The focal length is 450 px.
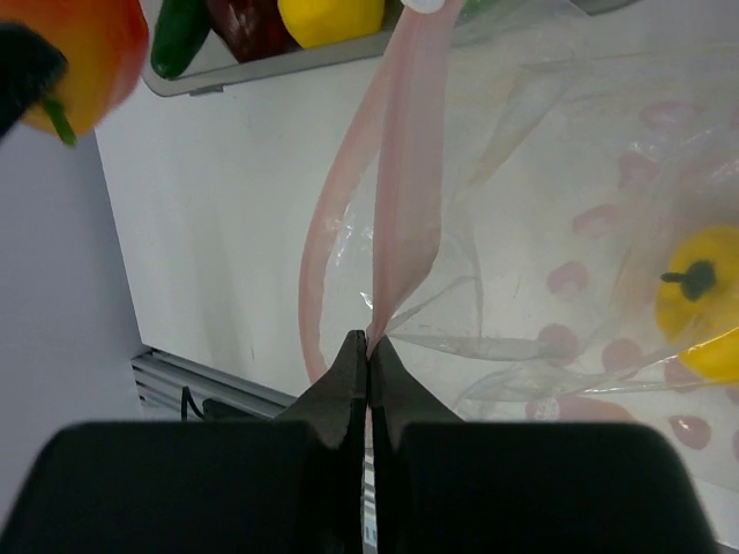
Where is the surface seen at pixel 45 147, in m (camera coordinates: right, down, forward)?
(-0.462, -0.190, 0.629)

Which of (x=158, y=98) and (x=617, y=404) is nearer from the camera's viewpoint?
(x=617, y=404)

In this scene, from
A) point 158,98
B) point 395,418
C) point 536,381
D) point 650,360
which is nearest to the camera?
point 395,418

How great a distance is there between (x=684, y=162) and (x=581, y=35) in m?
0.100

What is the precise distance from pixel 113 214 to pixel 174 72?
368mm

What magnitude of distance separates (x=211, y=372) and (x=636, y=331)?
53.9cm

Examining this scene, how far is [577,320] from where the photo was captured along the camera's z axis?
32.6 cm

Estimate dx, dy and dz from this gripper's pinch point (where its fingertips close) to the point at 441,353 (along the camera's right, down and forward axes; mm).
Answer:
(62, 44, 252)

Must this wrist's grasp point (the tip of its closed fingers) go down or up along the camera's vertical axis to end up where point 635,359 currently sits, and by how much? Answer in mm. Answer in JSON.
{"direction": "down", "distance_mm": 34}

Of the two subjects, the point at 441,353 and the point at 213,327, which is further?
the point at 213,327

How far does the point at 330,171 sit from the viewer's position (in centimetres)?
41.0

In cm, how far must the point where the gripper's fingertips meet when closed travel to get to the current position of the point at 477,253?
22.5

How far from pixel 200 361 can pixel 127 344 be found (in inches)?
8.12

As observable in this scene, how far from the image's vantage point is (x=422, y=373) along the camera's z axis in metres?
0.416

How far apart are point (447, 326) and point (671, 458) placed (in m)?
0.357

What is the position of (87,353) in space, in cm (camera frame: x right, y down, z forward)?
(-45.6, 11.4, 71.1)

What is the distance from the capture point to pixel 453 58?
1.067 feet

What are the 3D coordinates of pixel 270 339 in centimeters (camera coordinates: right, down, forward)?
(-12.3, 6.9, 53.8)

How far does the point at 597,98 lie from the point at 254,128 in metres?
0.320

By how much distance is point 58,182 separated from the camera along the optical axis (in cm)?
64.7

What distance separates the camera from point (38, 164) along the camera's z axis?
0.625 m

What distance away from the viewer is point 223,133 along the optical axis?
0.489m

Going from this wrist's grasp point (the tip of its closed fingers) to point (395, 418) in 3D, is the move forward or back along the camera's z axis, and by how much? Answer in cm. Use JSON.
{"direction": "back", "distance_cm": 7.2}

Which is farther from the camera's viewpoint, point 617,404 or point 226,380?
point 226,380

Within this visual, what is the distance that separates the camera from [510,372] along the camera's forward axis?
365 mm

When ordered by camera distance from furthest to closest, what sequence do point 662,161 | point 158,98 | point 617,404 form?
1. point 158,98
2. point 617,404
3. point 662,161

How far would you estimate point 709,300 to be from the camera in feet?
0.891
